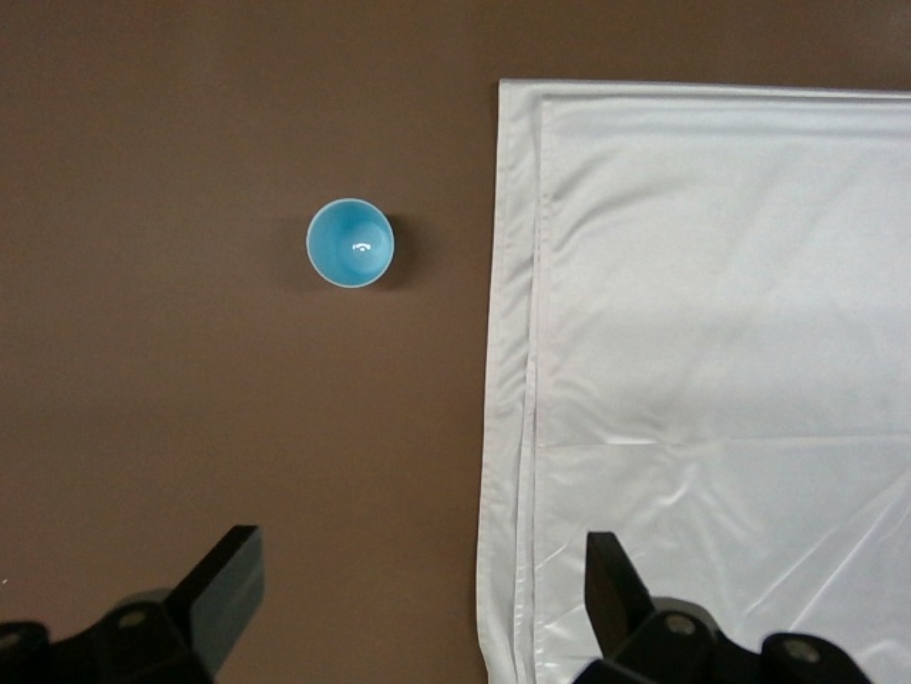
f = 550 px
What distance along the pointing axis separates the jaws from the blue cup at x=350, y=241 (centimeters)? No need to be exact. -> 40 cm
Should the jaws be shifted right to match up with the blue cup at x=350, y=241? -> no
